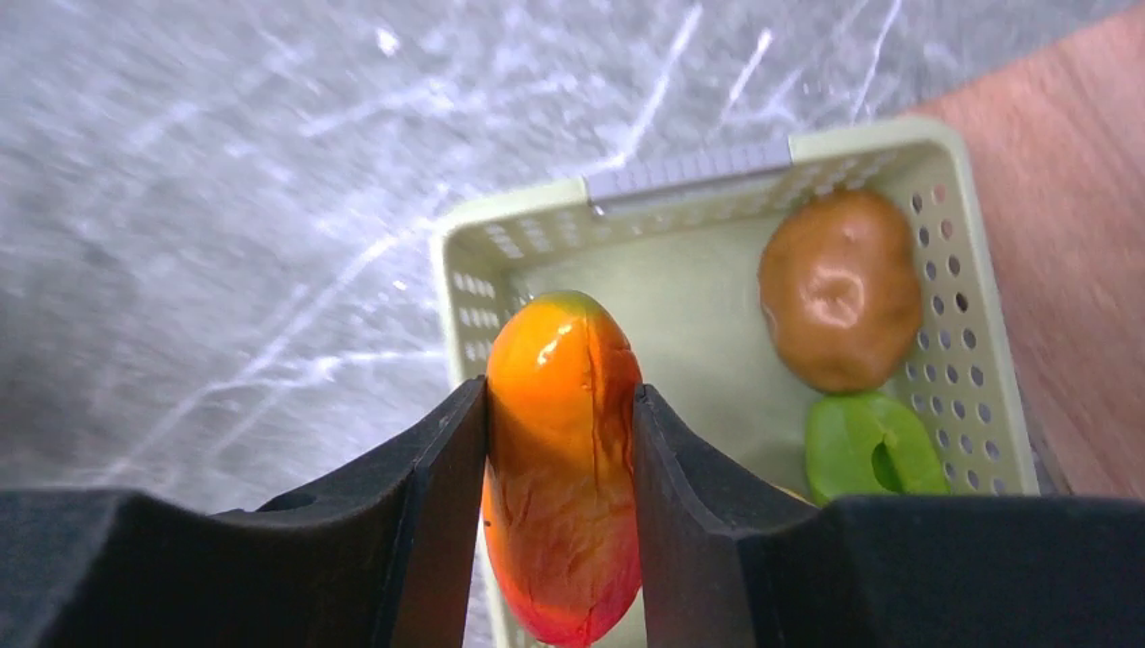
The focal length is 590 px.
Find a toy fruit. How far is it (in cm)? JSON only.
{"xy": [872, 458], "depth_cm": 25.7}
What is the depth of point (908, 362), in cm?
27.1
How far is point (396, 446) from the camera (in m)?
0.099
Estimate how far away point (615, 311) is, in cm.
30.7
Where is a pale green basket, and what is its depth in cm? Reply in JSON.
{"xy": [646, 235], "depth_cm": 30.1}
